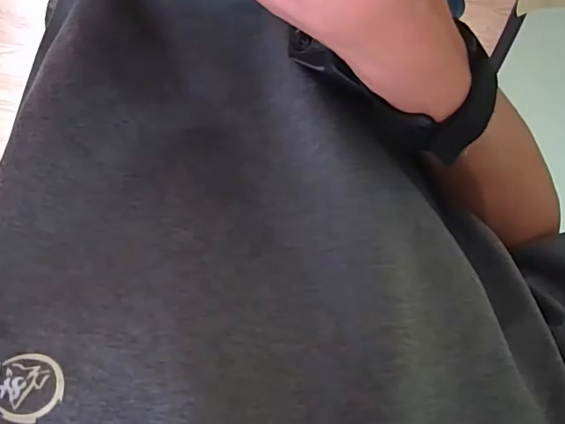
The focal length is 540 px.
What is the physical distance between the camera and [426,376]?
19.2cm

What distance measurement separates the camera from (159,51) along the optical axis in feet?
0.900

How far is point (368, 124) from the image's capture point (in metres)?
0.253

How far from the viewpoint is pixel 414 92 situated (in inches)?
7.78

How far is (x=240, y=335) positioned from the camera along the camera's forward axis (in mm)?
187

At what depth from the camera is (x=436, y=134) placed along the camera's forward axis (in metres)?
0.218

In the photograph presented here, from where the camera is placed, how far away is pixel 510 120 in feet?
0.878
